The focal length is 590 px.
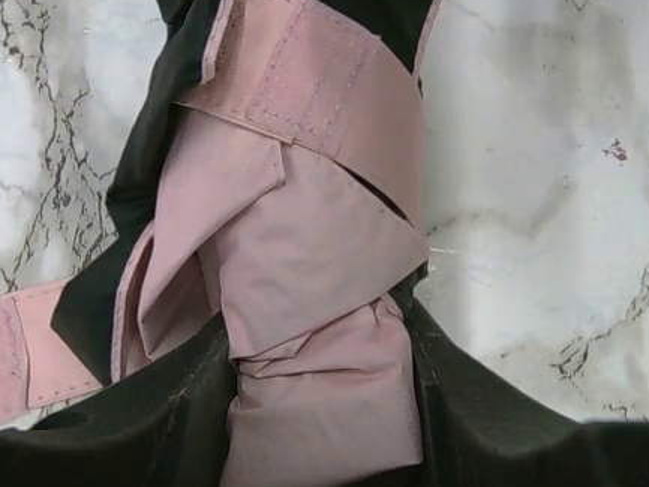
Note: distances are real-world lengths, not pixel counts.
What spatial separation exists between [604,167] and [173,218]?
0.448 ft

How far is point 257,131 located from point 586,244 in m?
0.116

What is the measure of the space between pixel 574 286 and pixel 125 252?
127 mm

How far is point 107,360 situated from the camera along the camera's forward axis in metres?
0.130

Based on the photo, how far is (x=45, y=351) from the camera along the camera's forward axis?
151 millimetres

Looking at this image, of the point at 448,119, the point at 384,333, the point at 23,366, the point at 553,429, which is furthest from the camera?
the point at 448,119

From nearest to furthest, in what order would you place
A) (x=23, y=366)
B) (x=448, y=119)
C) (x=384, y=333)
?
(x=384, y=333)
(x=23, y=366)
(x=448, y=119)

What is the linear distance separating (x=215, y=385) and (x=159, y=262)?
3.1 cm

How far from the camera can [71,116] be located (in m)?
0.162

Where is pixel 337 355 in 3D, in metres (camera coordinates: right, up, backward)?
(0.002, -0.020, -0.103)

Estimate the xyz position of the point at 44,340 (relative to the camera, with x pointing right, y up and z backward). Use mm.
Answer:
(-71, -25, -152)

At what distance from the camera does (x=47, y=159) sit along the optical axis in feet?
0.523

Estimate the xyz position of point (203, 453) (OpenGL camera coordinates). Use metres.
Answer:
(-0.018, -0.032, -0.090)

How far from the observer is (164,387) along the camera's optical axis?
89 mm

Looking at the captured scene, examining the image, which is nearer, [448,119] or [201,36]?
[201,36]

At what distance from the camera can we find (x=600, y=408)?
6.61 inches

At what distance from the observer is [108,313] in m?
0.128

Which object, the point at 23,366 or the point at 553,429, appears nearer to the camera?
the point at 553,429

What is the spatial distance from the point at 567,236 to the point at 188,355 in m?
0.123

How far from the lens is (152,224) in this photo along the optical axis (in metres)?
0.125

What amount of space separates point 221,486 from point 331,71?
0.258ft

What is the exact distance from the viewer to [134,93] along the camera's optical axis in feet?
0.544

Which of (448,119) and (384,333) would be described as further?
(448,119)
